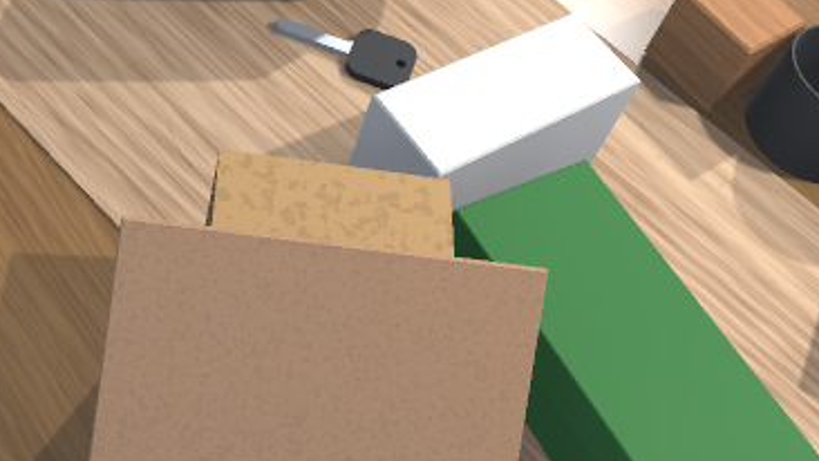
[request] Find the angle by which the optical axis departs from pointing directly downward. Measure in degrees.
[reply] 37
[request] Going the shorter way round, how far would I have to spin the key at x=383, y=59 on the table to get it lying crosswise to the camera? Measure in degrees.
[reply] 14
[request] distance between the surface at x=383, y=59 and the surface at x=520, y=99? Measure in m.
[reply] 0.07
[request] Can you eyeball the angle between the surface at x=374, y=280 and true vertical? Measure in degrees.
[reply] 48
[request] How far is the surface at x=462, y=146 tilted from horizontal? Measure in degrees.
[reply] 1
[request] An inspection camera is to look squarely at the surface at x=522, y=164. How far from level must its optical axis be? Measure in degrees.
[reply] 0
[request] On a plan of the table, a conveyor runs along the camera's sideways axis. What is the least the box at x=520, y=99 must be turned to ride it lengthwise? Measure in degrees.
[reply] 37
